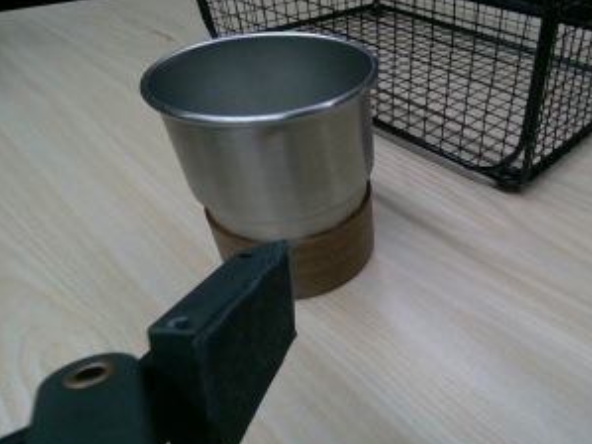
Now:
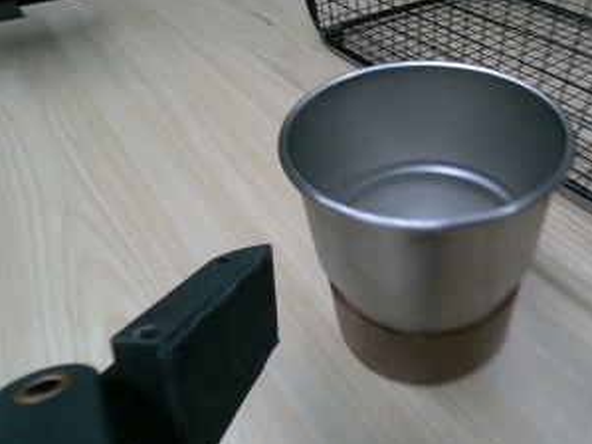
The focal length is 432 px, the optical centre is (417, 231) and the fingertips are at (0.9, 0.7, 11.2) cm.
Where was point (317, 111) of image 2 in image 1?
[183, 68]
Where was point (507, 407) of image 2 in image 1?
[373, 313]
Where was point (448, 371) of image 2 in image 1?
[312, 281]
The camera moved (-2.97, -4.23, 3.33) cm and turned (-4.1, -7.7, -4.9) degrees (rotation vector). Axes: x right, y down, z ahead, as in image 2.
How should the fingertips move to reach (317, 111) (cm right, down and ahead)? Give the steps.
In image 1: (183, 68)
Lens distortion: small
With the camera's turn undone = (183, 68) rotated by (4.1, 7.7, 4.9) degrees = (263, 26)
Shift in y = 26 - 111 = -85 px
Pixels from centre = 26 - 231 = -205 px
Depth = (focal length · move down - pixels from centre · move ahead) / shift = (432 · (-4.23) - (-205) · 3.33) / (-85) = (-1827.36 - (-682.65)) / (-85) = -1144.71 / (-85) = 13.5 cm
Right of the camera = (x - centre x) · depth / focal length = (317 - 417) · 13.5 / 432 = -3.1 cm
Down from the camera = (y - centre y) · depth / focal length = (111 - 231) · 13.5 / 432 = -3.8 cm
From the fingertips = (right, down, depth) - fingertips = (-3.1, -3.8, 13.5) - (0.9, 0.7, 11.2) = (-4.0, -4.5, 2.3) cm
Would closing now pinch that exact spot? no
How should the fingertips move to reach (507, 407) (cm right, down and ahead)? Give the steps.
In image 1: (373, 313)
Lens distortion: small
With the camera's turn undone = (373, 313) rotated by (4.1, 7.7, 4.9) degrees = (426, 279)
Shift in y = 279 - 407 = -128 px
Pixels from centre = 279 - 231 = 48 px
Depth = (focal length · move down - pixels from centre · move ahead) / shift = (432 · (-4.23) - 48 · 3.33) / (-128) = (-1827.36 - 159.84) / (-128) = -1987.2 / (-128) = 15.5 cm
Right of the camera = (x - centre x) · depth / focal length = (507 - 417) · 15.5 / 432 = 3.2 cm
Down from the camera = (y - centre y) · depth / focal length = (407 - 231) · 15.5 / 432 = 6.3 cm
From the fingertips = (right, down, depth) - fingertips = (3.2, 6.3, 15.5) - (0.9, 0.7, 11.2) = (2.3, 5.6, 4.3) cm
Would closing now pinch that exact spot? no
